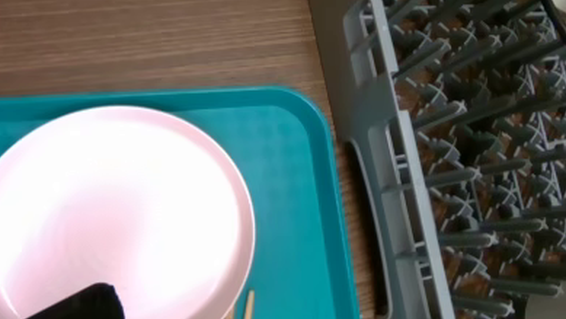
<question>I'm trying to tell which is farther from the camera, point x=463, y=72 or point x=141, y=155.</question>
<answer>point x=463, y=72</answer>
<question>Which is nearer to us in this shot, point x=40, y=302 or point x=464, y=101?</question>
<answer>point x=40, y=302</answer>
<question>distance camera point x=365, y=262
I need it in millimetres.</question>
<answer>roughly 407 mm</answer>
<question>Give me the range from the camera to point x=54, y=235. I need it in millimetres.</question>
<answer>roughly 354 mm</answer>
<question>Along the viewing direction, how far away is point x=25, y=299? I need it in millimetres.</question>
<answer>roughly 344 mm</answer>
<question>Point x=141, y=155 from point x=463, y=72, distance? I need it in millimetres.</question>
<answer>roughly 308 mm</answer>
